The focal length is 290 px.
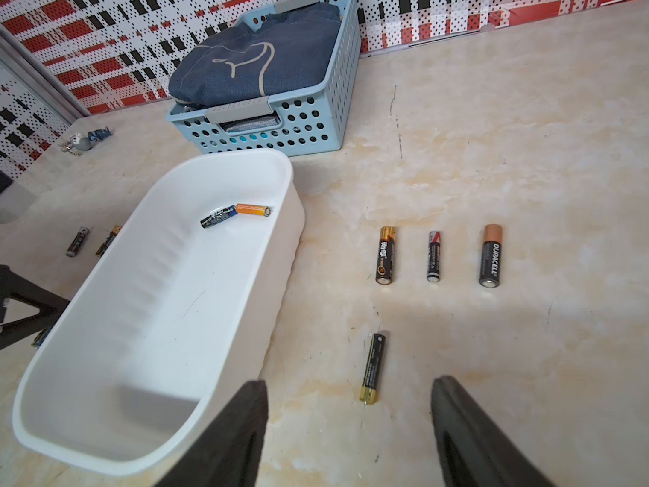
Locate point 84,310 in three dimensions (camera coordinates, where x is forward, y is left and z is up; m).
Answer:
(0.254, 0.197, -0.051)

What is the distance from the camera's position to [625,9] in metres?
0.35

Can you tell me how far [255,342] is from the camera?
21.3 cm

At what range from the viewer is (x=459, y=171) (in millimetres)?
287

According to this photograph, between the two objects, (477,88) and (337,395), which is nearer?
(337,395)

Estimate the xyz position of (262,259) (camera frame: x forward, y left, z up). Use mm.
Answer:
(211, 44, -10)

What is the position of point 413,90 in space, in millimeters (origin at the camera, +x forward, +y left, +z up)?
(388, -126, 200)

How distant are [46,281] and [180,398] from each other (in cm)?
28.7

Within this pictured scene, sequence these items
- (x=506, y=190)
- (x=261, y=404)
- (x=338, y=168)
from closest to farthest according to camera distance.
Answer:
1. (x=261, y=404)
2. (x=506, y=190)
3. (x=338, y=168)

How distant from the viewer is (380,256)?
246 millimetres

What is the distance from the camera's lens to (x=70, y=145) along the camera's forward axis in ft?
1.89

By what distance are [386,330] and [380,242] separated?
0.236ft

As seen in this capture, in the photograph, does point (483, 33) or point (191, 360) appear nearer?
point (191, 360)

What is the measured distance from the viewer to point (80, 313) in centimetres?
25.1

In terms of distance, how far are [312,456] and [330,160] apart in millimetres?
282

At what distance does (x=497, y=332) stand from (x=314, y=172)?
250 millimetres

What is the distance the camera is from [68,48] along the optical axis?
643 millimetres

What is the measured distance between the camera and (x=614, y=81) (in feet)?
0.95

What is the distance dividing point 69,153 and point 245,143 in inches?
18.85

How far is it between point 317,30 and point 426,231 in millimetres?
316

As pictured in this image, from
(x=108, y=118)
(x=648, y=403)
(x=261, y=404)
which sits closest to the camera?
(x=261, y=404)

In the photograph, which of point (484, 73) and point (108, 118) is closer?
point (484, 73)

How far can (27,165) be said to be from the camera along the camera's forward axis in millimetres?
697
